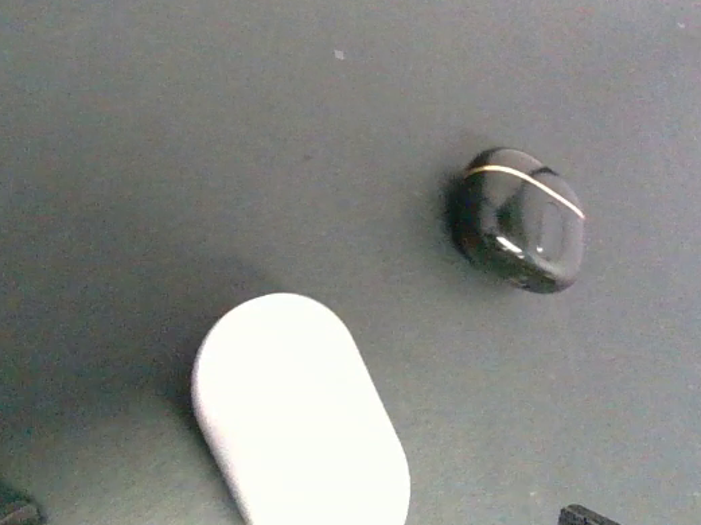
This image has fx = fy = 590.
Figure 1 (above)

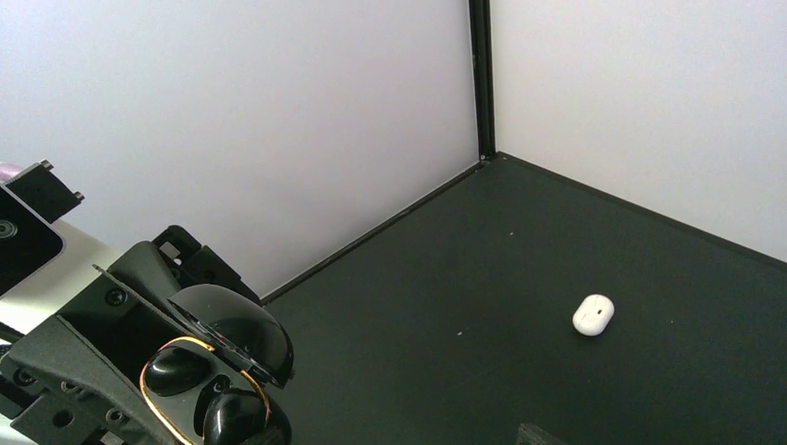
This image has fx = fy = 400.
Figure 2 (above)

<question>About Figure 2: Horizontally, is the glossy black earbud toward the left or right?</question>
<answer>Left</answer>
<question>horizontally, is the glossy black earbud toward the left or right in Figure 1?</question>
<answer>Right</answer>
